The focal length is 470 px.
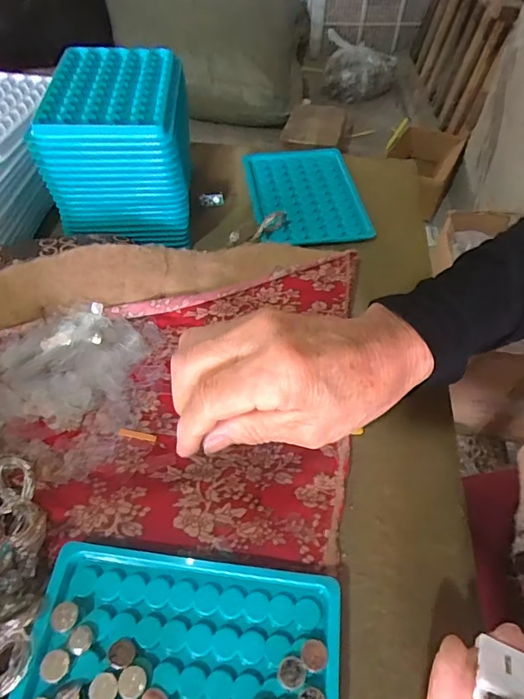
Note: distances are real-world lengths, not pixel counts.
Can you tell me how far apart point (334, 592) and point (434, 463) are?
0.345 feet

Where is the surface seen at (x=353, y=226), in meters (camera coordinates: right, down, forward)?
(0.078, -0.105, 0.398)

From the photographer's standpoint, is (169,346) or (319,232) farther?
(319,232)

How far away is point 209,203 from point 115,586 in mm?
310

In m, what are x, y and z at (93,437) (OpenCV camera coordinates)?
(-0.099, 0.052, 0.274)

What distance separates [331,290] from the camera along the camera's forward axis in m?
0.337

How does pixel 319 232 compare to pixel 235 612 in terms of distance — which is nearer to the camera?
pixel 235 612

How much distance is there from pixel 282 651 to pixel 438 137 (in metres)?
1.821

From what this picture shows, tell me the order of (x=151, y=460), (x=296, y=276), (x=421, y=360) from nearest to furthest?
(x=421, y=360) → (x=151, y=460) → (x=296, y=276)

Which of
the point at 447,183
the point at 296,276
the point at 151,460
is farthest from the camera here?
the point at 447,183

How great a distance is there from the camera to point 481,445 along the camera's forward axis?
1.050 m

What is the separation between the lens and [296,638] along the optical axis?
20.6cm

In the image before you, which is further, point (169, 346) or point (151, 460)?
point (169, 346)

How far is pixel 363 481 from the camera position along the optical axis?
271mm

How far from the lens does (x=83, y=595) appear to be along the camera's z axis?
0.212m

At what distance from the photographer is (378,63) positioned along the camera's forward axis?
2.184 meters

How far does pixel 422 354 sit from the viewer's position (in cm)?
23.7

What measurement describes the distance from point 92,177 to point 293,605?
296 millimetres

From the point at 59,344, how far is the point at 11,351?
0.109 feet

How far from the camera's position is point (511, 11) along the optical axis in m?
1.403

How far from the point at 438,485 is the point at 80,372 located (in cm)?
22.6

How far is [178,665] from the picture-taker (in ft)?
0.652

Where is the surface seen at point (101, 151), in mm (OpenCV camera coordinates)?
(-108, -133, 315)
